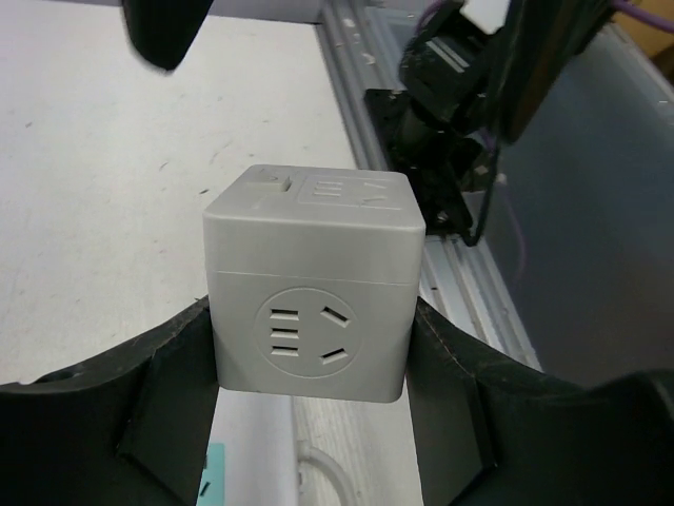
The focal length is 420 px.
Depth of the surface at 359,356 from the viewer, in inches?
4.6 inches
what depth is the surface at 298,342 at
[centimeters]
11.5 centimeters
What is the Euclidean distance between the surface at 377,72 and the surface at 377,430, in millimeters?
417 millimeters
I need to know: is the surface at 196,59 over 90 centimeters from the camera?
no
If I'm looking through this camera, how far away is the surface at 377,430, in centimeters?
30.0 centimeters
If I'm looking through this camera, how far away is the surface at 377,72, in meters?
0.514 meters
